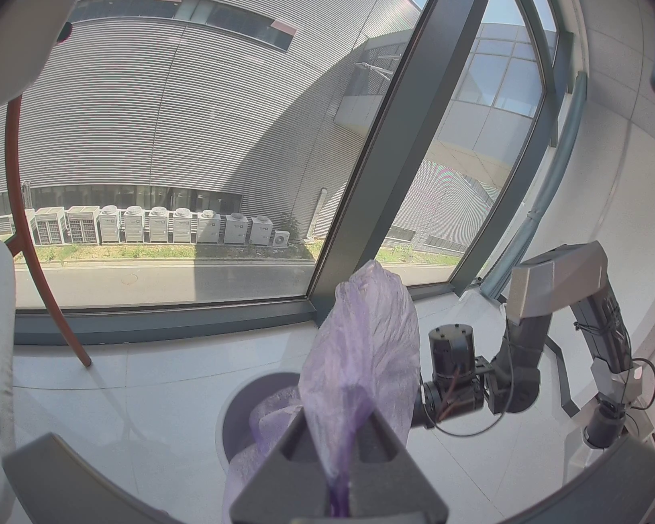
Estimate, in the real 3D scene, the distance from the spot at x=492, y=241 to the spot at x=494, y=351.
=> 86.9 cm
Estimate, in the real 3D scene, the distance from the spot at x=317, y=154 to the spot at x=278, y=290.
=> 47.5 cm
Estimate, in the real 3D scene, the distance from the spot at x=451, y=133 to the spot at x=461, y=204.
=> 48.3 cm
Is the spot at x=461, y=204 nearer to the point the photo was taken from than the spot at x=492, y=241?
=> yes
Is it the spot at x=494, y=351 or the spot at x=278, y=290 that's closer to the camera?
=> the spot at x=278, y=290
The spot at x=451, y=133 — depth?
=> 75.2 cm
